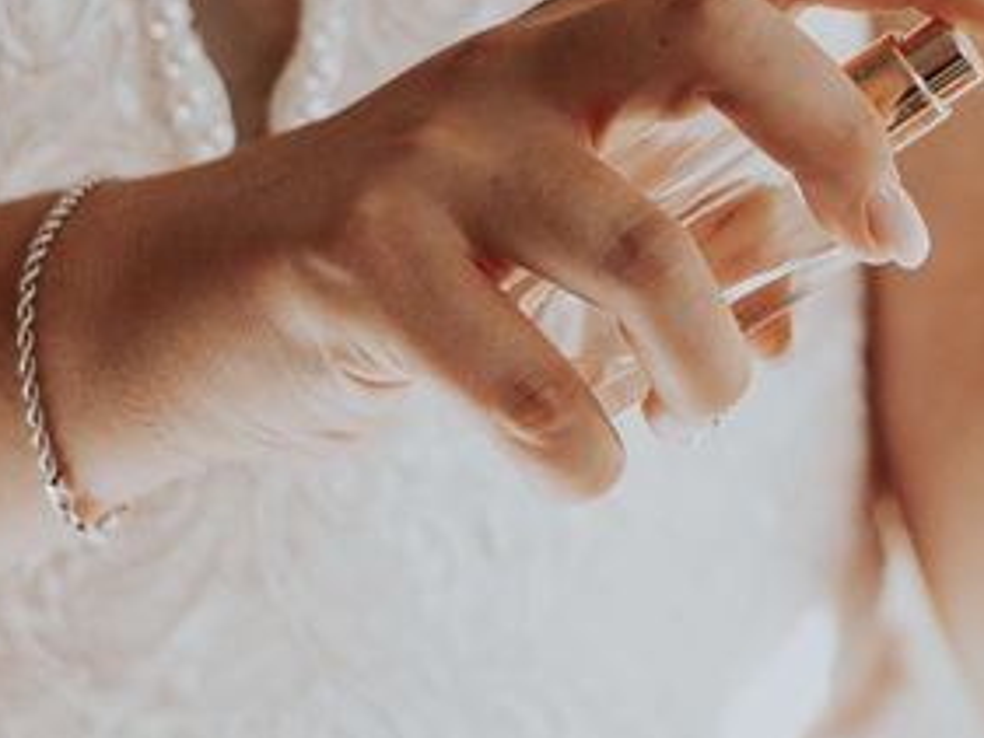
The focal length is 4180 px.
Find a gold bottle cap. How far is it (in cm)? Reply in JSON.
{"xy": [919, 78], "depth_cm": 68.3}
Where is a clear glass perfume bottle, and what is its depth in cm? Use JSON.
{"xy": [747, 201], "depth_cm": 70.6}
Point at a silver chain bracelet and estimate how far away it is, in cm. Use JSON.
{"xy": [29, 372], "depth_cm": 75.4}
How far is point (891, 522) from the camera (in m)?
0.996
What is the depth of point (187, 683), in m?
0.884
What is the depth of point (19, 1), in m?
0.865
